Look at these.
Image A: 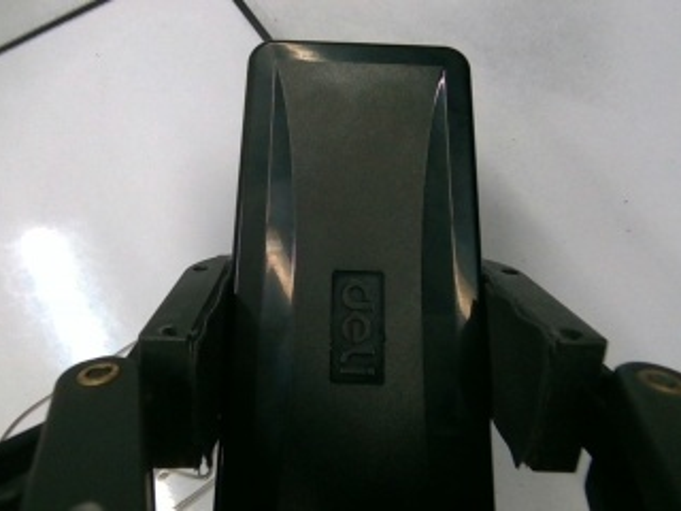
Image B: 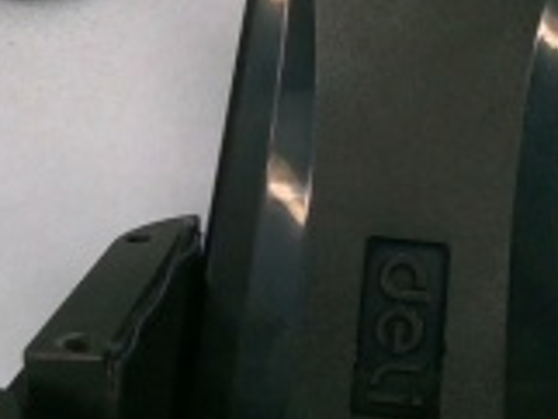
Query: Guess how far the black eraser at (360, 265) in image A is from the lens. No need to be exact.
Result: About 8 cm.
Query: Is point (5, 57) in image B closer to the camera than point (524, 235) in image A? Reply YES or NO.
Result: YES.
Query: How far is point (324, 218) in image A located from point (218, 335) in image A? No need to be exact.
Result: About 3 cm.
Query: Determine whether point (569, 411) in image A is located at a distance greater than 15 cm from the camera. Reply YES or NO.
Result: NO.
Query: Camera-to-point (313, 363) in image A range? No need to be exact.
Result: About 7 cm.
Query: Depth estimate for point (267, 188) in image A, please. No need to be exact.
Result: About 8 cm.
